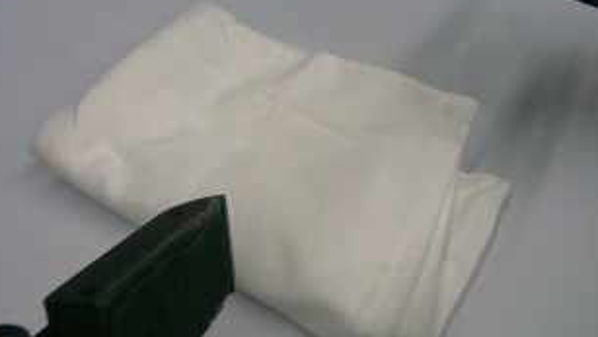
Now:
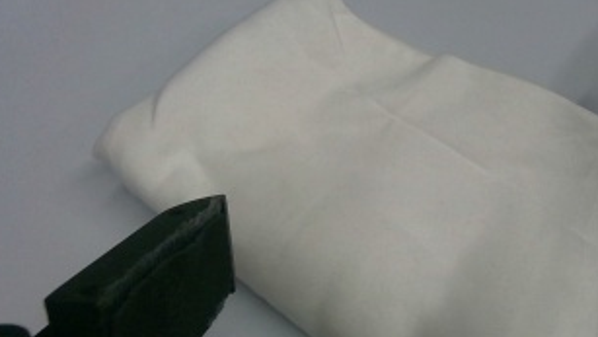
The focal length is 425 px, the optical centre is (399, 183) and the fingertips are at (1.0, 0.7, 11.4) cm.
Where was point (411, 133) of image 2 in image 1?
[290, 116]
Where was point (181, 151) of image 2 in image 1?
[100, 144]
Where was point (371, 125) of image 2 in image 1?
[257, 112]
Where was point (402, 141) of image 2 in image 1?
[282, 122]
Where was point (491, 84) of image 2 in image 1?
[354, 72]
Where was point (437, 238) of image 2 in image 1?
[306, 192]
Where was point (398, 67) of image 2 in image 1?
[280, 64]
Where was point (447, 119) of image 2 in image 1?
[318, 103]
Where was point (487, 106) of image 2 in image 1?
[351, 89]
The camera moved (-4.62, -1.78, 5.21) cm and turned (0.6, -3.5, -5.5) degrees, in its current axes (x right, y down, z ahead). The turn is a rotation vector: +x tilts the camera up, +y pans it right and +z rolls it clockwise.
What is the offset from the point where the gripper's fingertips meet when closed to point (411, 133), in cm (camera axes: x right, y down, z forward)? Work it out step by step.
Match in image 1: (290, 116)
Lens distortion: small
Without the rotation = (290, 116) rotated by (-0.6, 3.5, 5.5) degrees = (324, 113)
Disparity in x = 324 - 411 = -87 px
Pixels from centre = 324 - 399 = -75 px
Depth = (focal length × move right - pixels from centre × move ahead) / disparity = (425 × (-4.62) - (-75) × 5.21) / (-87) = (-1963.5 - (-390.75)) / (-87) = -1572.75 / (-87) = 18.1 cm
Right of the camera = (x - centre x) × depth / focal length = (411 - 399) × 18.1 / 425 = 0.5 cm
Down from the camera = (y - centre y) × depth / focal length = (133 - 183) × 18.1 / 425 = -2.1 cm
From the fingertips = (right, down, depth) - fingertips = (0.5, -2.1, 18.1) - (1.0, 0.7, 11.4) = (-0.5, -2.8, 6.7) cm
Between the fingers? no
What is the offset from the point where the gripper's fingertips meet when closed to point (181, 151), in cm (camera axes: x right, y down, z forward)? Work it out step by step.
Match in image 1: (100, 144)
Lens distortion: small
Without the rotation = (100, 144) rotated by (-0.6, 3.5, 5.5) degrees = (142, 124)
Disparity in x = 142 - 181 = -39 px
Pixels from centre = 142 - 399 = -257 px
Depth = (focal length × move right - pixels from centre × move ahead) / disparity = (425 × (-4.62) - (-257) × 5.21) / (-39) = (-1963.5 - (-1338.97)) / (-39) = -624.53 / (-39) = 16.0 cm
Right of the camera = (x - centre x) × depth / focal length = (181 - 399) × 16.0 / 425 = -8.2 cm
Down from the camera = (y - centre y) × depth / focal length = (151 - 183) × 16.0 / 425 = -1.2 cm
From the fingertips = (right, down, depth) - fingertips = (-8.2, -1.2, 16.0) - (1.0, 0.7, 11.4) = (-9.2, -1.9, 4.6) cm
Between the fingers? no
